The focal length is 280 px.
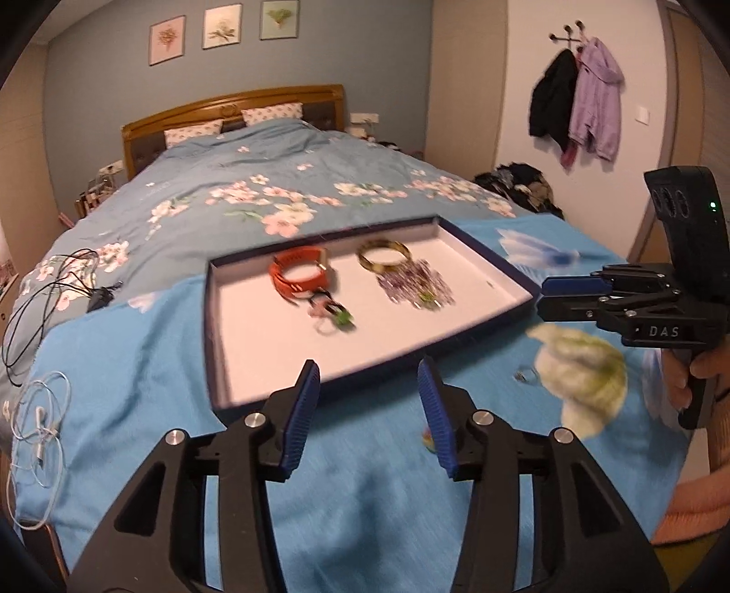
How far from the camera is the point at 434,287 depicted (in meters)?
0.29

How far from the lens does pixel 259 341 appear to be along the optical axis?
223 millimetres

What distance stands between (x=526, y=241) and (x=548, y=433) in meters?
0.33

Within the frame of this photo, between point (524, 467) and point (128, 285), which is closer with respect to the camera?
point (524, 467)

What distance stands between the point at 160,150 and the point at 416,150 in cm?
229.3

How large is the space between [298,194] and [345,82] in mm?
1805

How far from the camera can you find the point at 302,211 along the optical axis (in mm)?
573

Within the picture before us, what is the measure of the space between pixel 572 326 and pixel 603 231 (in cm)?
149.5

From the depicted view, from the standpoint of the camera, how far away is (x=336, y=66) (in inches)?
67.37

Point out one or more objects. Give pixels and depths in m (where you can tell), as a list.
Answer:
- yellow-green bangle (384,255)
- orange watch (299,276)
- silver ring (525,375)
- shallow dark-rimmed tray (237,383): 0.187 m
- small colourful trinket (429,440)

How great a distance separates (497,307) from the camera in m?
0.27

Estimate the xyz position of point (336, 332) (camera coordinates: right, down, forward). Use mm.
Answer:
(-27, 32, 235)

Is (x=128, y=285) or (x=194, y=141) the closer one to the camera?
(x=128, y=285)

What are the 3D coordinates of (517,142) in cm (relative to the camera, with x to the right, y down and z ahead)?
(102.6, -104.6, 153.3)

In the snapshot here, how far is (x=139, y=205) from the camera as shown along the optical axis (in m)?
0.71

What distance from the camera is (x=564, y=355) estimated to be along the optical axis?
21.4 cm

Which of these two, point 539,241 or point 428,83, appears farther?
point 428,83

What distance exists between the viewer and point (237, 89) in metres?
1.54
